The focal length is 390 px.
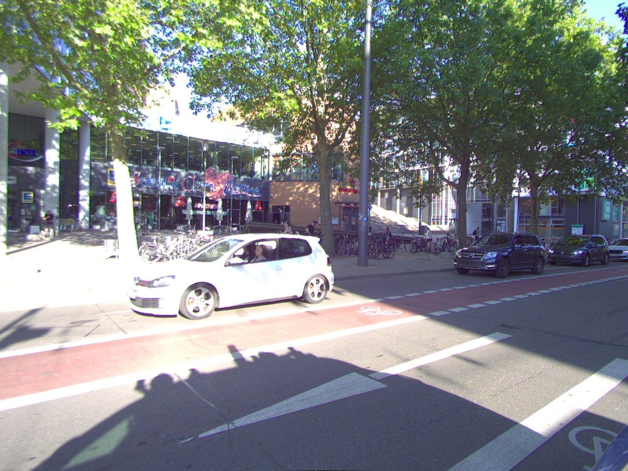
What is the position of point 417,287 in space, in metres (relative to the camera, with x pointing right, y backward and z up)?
(2.80, -10.49, -1.37)

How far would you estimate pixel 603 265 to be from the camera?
18.5 meters

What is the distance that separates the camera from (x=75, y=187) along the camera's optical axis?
116 ft

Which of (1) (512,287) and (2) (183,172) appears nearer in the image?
(1) (512,287)

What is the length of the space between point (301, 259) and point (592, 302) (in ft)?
21.3

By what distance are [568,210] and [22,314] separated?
61.8 meters

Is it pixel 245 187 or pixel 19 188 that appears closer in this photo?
pixel 19 188

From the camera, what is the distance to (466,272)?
14742 mm

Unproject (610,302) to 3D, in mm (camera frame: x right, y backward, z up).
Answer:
(6610, -8472, -1425)

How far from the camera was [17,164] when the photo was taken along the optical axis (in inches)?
1296

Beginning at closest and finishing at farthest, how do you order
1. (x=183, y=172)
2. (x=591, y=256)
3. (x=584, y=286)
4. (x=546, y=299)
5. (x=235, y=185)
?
1. (x=546, y=299)
2. (x=584, y=286)
3. (x=591, y=256)
4. (x=183, y=172)
5. (x=235, y=185)

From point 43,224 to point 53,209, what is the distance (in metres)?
1.44

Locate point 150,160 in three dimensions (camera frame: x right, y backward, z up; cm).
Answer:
(-1673, -4037, 738)

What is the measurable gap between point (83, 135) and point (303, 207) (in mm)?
22265

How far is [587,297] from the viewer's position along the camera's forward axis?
9101 mm

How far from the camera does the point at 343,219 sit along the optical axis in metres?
44.6

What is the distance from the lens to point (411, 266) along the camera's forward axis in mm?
15376

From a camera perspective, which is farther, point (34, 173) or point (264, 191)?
point (264, 191)

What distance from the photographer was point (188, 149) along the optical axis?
49.1m

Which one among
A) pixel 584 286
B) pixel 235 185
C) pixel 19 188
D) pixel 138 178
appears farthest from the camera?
pixel 235 185

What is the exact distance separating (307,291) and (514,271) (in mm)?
10940

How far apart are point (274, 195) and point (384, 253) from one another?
2593 cm

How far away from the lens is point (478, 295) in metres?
9.25
